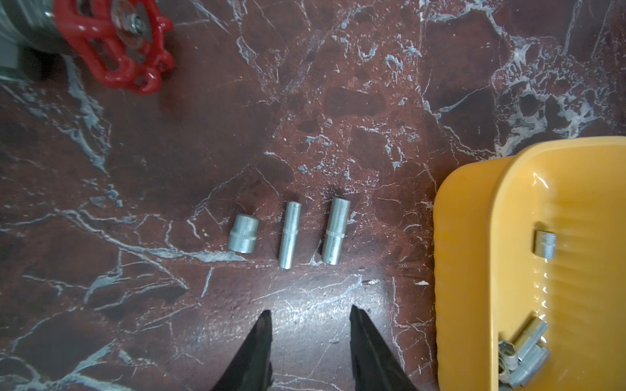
the storage box located at (457, 254) sideways correction: 10.7 cm to the right.
